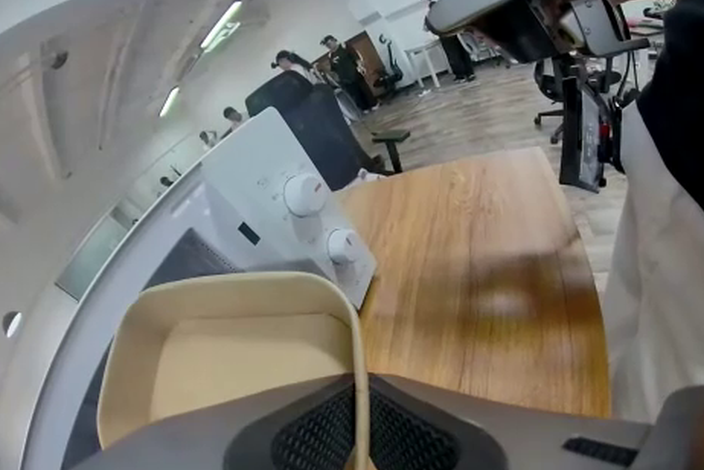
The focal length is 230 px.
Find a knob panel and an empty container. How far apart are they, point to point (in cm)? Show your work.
Knob panel: pixel (296, 203), depth ≈ 20.1 cm
Empty container: pixel (229, 365), depth ≈ 12.8 cm
Gap in the image plane ≈ 12.1 cm
Depth gap = 20.1 − 12.8 = 7.3 cm
Distance = √(gap in the image plane² + depth gap²) = √(12.1² + 7.3²) = 14.1 cm
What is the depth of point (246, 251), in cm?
20.5
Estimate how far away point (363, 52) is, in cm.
336.0
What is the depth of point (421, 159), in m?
2.04
